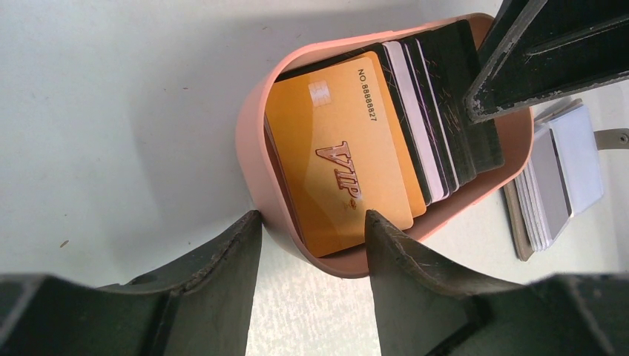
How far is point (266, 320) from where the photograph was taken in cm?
15.8

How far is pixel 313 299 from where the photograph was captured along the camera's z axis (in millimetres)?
172

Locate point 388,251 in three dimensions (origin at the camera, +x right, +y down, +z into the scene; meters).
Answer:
(0.022, 0.022, 0.098)

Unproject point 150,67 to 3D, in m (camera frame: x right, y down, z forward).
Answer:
(-0.071, -0.048, 0.135)

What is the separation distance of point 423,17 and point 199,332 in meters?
0.235

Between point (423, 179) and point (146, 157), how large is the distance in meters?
0.130

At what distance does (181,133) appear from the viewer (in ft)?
0.461

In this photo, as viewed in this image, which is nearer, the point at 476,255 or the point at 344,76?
the point at 344,76

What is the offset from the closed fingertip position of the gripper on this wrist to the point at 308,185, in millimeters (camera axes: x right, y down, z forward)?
(-2, -15, 1)

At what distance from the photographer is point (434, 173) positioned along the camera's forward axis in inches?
6.55

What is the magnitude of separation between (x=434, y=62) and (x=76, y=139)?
16.7 centimetres

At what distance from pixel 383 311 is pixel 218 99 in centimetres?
11.5

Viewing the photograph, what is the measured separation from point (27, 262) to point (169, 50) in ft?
0.323

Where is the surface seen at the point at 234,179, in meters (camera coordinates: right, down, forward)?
(-0.039, 0.000, 0.152)

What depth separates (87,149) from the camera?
0.404 ft

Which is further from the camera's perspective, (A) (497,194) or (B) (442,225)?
(A) (497,194)

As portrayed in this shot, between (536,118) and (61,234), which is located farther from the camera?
(536,118)

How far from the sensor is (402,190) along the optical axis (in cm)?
15.7

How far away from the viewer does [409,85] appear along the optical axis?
0.160 m

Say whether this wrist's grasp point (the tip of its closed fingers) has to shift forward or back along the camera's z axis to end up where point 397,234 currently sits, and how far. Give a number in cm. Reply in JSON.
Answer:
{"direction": "back", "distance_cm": 4.0}

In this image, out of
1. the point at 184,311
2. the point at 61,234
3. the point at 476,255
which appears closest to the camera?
the point at 184,311

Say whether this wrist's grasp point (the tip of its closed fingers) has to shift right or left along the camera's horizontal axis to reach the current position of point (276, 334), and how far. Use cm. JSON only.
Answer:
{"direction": "left", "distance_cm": 1.9}

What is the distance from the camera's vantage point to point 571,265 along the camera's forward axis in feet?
1.055

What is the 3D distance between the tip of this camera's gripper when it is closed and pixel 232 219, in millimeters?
38

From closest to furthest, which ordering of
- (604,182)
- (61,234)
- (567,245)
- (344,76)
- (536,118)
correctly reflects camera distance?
(61,234) < (344,76) < (536,118) < (567,245) < (604,182)

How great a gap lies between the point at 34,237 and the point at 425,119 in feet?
0.572

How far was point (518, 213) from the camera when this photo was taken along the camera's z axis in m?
0.262
